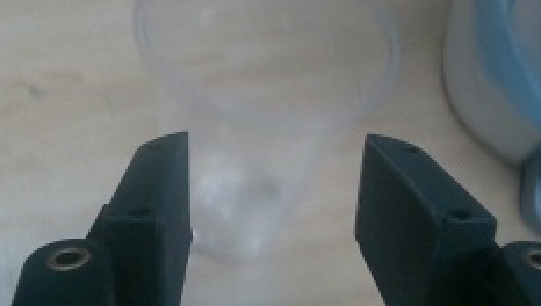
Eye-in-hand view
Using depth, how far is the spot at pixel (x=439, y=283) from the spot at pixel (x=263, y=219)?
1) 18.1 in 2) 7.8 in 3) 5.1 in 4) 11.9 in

3

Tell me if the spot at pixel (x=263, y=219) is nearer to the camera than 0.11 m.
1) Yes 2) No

2

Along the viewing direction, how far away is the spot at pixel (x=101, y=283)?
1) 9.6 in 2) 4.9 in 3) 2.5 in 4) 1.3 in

3

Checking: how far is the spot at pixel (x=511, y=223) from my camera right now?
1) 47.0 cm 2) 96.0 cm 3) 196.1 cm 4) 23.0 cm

4

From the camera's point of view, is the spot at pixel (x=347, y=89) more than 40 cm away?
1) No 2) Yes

1

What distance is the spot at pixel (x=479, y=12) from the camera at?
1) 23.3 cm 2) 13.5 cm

1

